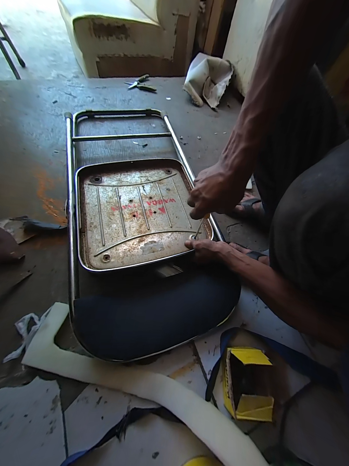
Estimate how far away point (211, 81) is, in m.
0.862
